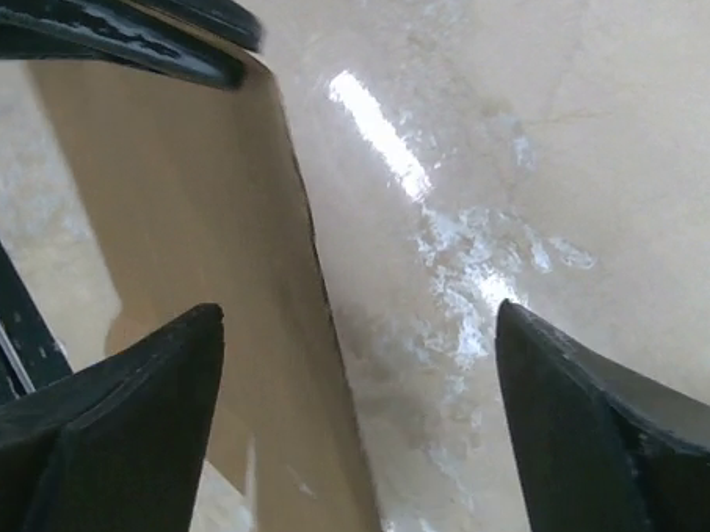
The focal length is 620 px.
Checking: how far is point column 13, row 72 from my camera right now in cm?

~47.6 centimeters.

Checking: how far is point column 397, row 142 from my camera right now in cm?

~42.4 centimeters.

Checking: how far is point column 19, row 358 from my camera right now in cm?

~44.8 centimeters.

